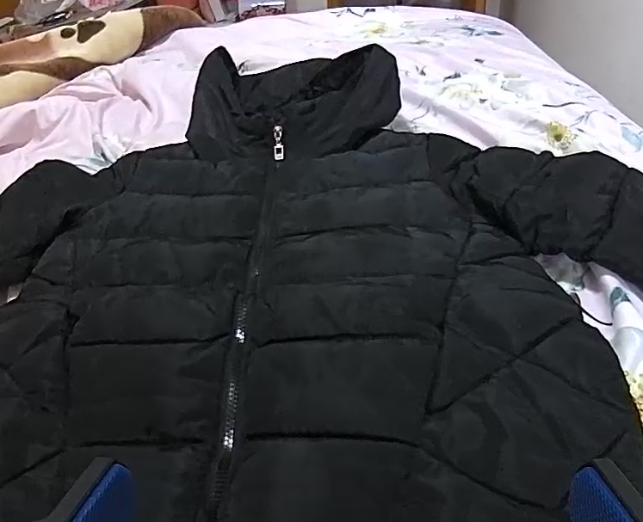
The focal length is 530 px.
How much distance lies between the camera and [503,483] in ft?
0.832

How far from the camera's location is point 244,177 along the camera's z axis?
0.569 m

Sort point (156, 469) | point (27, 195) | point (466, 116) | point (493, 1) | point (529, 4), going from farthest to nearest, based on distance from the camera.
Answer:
point (493, 1) > point (529, 4) > point (466, 116) > point (27, 195) > point (156, 469)

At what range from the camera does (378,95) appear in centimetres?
62.9

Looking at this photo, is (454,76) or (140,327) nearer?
(140,327)

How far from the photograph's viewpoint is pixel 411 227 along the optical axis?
47.4 centimetres

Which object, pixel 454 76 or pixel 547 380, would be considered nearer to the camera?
pixel 547 380

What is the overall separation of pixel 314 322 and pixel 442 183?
242mm

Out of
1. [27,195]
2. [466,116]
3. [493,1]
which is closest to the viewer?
[27,195]

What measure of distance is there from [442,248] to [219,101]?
0.390 meters

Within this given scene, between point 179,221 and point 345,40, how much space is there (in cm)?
78.3

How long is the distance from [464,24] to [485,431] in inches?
44.27

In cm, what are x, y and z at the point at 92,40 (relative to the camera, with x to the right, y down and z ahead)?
(-53.8, -52.8, 109.4)

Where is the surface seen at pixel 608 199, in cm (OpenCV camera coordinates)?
(26.0, -6.2, 43.5)

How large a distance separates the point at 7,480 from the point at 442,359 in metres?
0.298

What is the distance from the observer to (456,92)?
2.487 ft

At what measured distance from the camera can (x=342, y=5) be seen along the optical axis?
285.5 centimetres

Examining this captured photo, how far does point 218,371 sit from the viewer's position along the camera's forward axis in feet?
1.114

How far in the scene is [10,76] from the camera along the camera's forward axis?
3.077ft

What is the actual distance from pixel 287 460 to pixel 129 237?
0.952ft

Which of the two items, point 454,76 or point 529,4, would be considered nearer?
point 454,76

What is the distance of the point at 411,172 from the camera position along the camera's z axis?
55.2cm

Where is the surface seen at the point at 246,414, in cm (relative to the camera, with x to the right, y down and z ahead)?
(-4.6, 9.3, 31.2)
